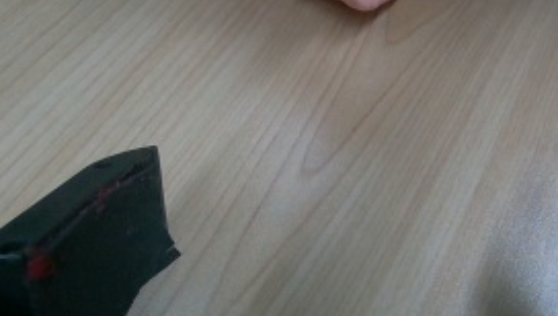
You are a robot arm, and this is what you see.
Quick check: how far is pixel (448, 56) from pixel (429, 294)? In centimetres, please.
8.2
Give me the range from the camera to pixel (429, 294). In centimetres, please.
11.2
Could you work out the distance between pixel (534, 249) and pixel (323, 181)? In centimetres, please.
6.2
Please tell me whether pixel (448, 56) or pixel (534, 249) is farther from the camera.
pixel (448, 56)
does the camera sit more than 20 cm from pixel (345, 202)
Yes or no?
No.
Find the real distance, not the image one, between pixel (319, 296) and pixel (345, 202). In centimetres, please.
2.8
